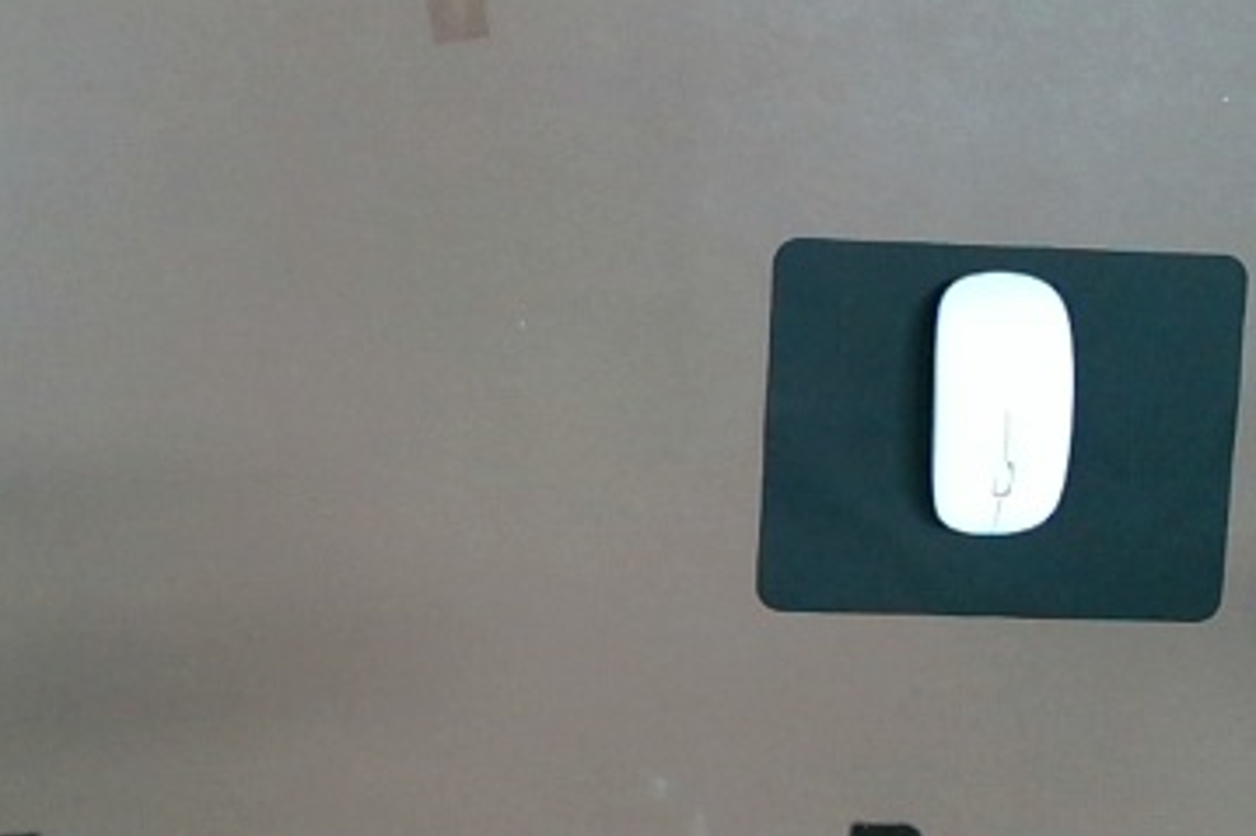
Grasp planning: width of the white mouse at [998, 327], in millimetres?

Around 59 mm, I'd say.

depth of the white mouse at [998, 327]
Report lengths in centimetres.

The camera is 57.8 cm from the white mouse at [998, 327].

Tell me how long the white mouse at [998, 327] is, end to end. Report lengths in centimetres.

It's about 11.2 cm long.

